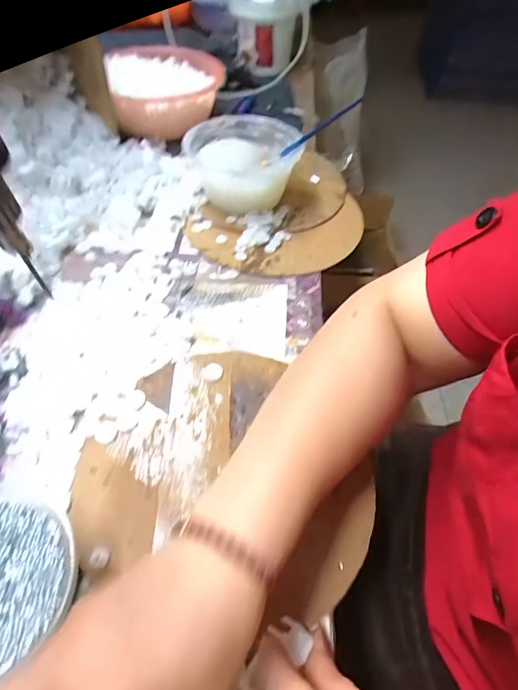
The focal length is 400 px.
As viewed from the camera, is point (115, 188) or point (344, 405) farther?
point (115, 188)

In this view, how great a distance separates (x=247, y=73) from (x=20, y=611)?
1019 millimetres

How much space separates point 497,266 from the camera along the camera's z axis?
0.689 feet

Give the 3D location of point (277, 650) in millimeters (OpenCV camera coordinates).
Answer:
(10, 169, 218)

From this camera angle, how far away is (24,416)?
0.336 m

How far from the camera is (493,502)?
0.703 feet

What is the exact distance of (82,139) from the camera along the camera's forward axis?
0.506m

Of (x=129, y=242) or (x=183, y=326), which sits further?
(x=129, y=242)

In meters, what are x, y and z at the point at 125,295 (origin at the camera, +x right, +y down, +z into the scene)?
(-0.143, -0.053, 0.422)

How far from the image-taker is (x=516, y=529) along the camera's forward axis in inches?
7.80

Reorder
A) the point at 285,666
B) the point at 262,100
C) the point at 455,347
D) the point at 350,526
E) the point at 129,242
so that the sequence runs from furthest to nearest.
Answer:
the point at 262,100 > the point at 129,242 > the point at 350,526 > the point at 455,347 > the point at 285,666

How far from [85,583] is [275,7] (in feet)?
3.504

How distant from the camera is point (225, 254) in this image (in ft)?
1.562

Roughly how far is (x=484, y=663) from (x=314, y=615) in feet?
0.345

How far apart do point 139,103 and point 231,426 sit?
1.749ft

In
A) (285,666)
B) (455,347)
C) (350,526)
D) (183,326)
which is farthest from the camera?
(183,326)

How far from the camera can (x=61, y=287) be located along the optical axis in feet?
1.410

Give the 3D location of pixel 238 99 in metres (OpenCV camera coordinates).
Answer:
(-0.037, -0.454, 0.733)

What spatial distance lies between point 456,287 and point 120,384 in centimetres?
28.0

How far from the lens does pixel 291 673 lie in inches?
8.06

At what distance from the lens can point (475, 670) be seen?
255 mm

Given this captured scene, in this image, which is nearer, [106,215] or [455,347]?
[455,347]

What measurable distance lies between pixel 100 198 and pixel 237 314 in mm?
239
